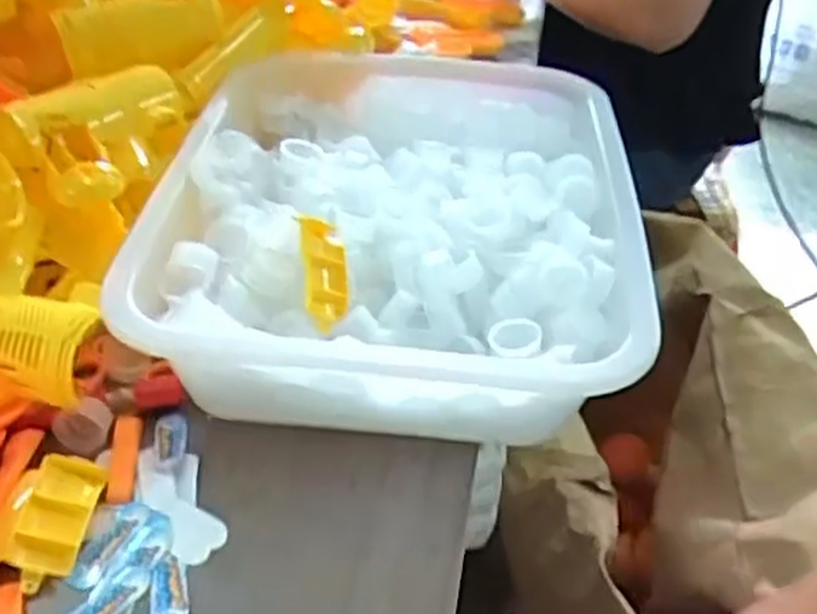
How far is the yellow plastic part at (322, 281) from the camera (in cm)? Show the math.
Opposite edges: (318, 218), (328, 333)
Real size ≈ 6.9 cm
Size in the image = √((328 - 318)² + (333 - 218)²) = 115 px
Focal length ≈ 870 px
Depth = focal length × real size / size in the image = 870 × 6.9 / 115 = 52.2 cm
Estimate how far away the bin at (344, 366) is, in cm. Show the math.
Opposite edges: (101, 289), (655, 289)
Real size ≈ 38.0 cm
Size in the image = 655 - 101 = 554 px
Depth = focal length × real size / size in the image = 870 × 38.0 / 554 = 59.7 cm
